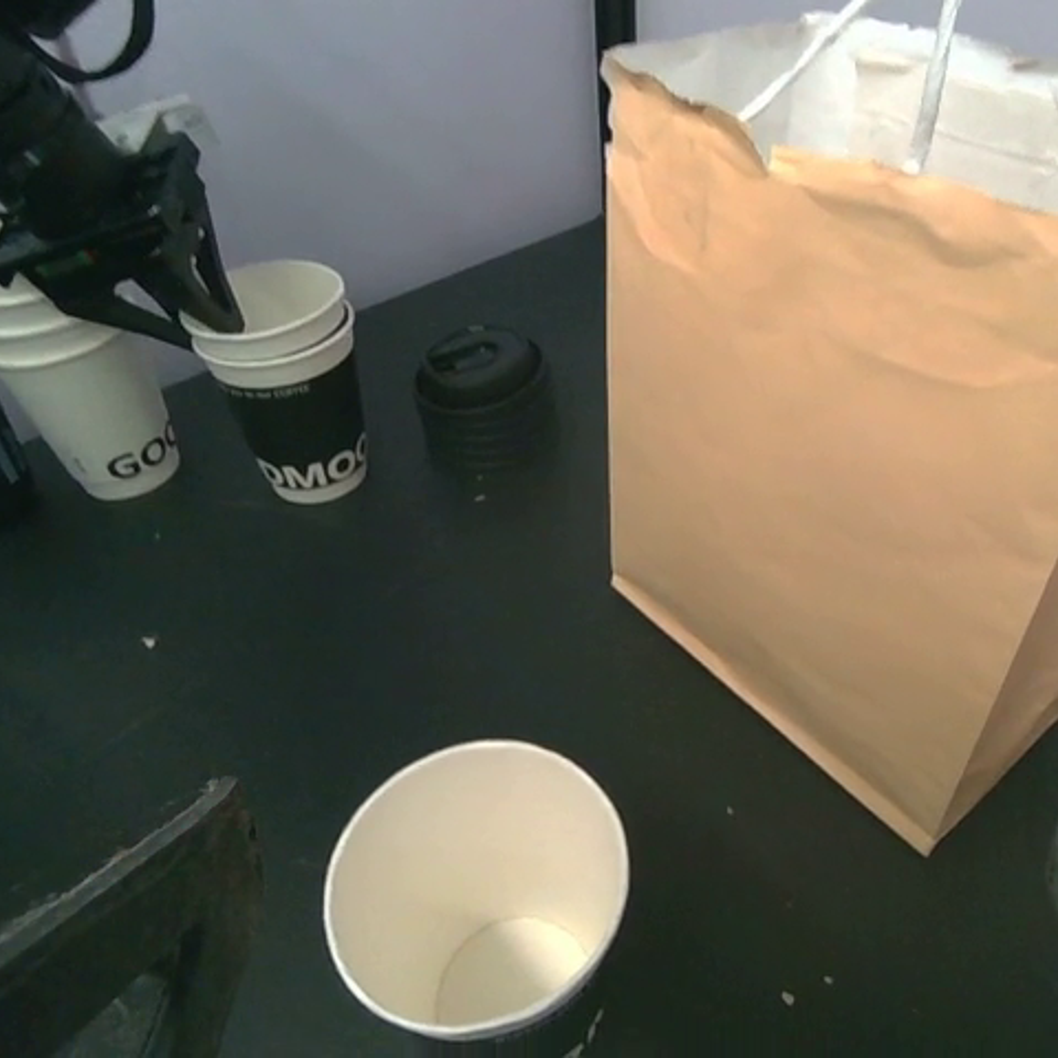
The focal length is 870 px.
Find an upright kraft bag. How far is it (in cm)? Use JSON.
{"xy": [926, 419], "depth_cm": 25.0}
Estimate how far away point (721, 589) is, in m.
0.39
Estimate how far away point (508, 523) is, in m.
0.53
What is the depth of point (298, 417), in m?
0.49
